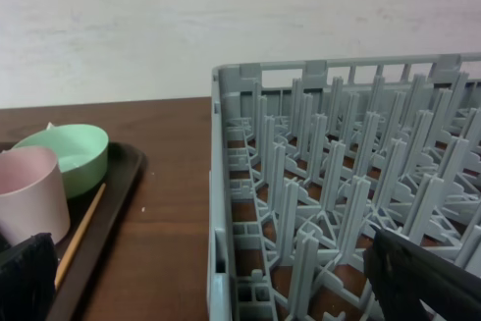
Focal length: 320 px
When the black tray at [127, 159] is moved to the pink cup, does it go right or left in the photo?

Left

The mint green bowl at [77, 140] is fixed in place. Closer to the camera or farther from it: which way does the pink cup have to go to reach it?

Farther

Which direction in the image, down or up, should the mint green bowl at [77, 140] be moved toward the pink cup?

Down

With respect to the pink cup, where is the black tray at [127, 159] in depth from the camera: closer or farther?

Farther

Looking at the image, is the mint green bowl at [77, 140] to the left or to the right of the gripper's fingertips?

Left

